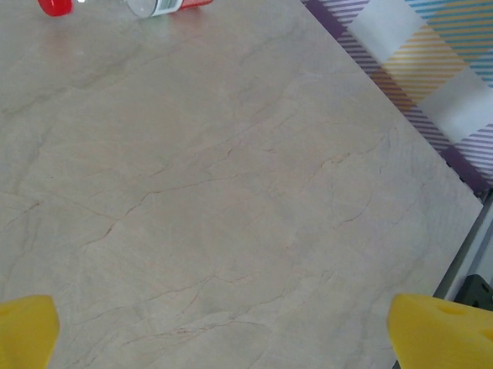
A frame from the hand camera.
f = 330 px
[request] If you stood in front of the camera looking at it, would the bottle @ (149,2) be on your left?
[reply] no
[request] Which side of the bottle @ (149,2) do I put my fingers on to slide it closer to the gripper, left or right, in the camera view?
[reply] left
